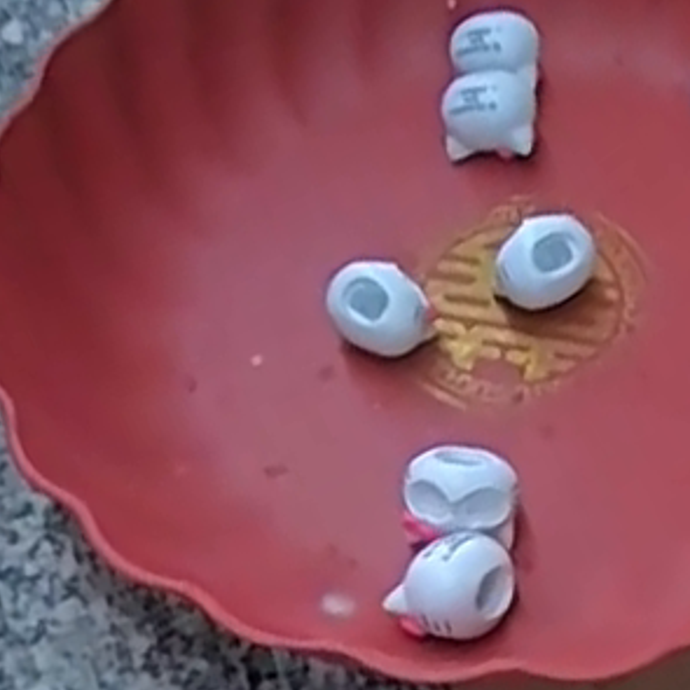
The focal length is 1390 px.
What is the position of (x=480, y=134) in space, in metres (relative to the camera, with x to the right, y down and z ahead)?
(0.037, -0.057, 0.381)

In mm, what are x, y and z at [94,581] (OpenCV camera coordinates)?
(-59, 56, 335)

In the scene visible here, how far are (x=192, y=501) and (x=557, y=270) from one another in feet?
0.348

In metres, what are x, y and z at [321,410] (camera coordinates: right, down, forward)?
(-0.006, 0.016, 0.347)

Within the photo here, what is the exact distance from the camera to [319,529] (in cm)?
32.8

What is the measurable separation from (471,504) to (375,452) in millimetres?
42

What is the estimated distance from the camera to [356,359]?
0.354 m

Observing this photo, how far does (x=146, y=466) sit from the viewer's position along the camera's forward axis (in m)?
0.331

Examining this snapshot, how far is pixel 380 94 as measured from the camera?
0.412 m

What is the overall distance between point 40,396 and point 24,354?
0.012 metres

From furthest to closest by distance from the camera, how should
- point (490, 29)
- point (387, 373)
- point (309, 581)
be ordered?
point (490, 29), point (387, 373), point (309, 581)

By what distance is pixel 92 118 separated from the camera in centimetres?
37.2

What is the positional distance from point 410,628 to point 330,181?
0.150 metres

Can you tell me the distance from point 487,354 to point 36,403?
110 mm

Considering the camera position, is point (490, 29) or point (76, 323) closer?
point (76, 323)

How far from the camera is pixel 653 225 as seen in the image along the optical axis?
0.381 metres

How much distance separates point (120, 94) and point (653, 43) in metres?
0.150

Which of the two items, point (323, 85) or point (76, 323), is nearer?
point (76, 323)

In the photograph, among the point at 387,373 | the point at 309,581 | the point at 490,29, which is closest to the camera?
the point at 309,581

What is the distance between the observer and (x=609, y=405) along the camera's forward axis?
33.7cm

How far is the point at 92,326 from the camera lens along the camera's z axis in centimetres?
34.9

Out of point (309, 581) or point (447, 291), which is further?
point (447, 291)

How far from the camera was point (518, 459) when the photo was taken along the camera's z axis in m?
0.328
